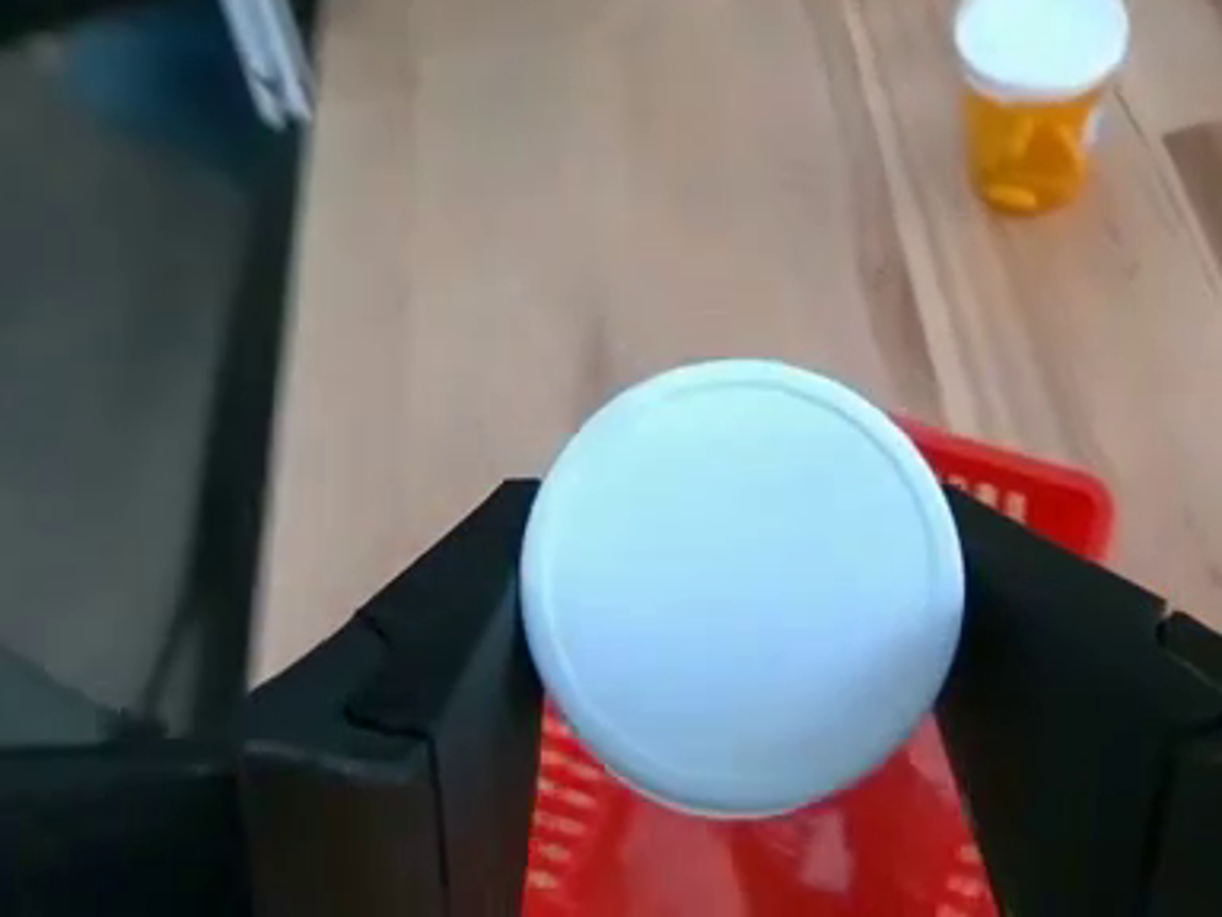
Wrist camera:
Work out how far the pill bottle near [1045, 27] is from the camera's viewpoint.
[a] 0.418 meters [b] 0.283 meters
b
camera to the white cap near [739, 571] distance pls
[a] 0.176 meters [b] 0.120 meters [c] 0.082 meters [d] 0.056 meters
c
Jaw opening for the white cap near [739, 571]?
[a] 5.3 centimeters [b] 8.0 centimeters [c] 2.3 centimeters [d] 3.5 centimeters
d
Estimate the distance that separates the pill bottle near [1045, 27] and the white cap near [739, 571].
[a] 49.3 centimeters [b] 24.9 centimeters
b
